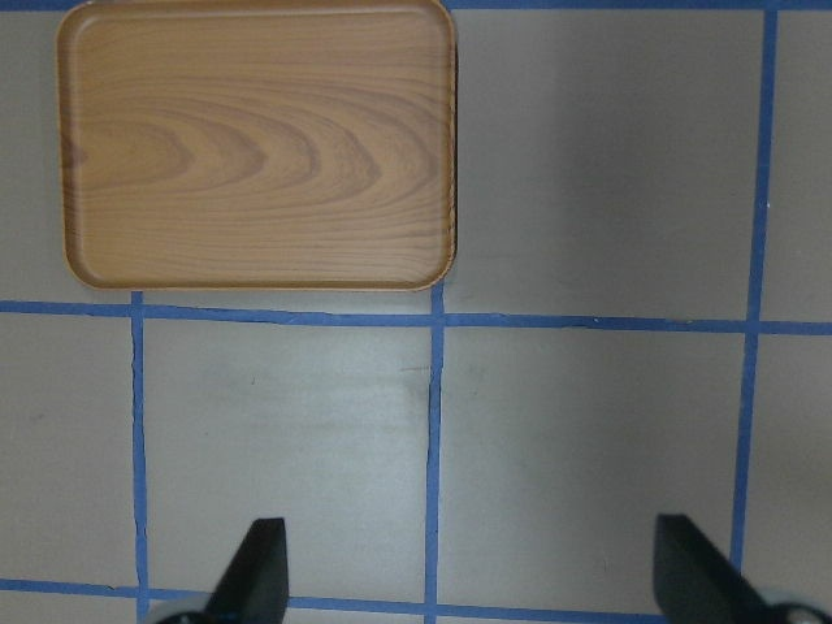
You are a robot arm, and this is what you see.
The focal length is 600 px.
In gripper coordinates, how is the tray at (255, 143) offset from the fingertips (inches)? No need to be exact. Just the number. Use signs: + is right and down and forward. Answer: -6, -6, 13
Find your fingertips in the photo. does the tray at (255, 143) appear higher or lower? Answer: higher
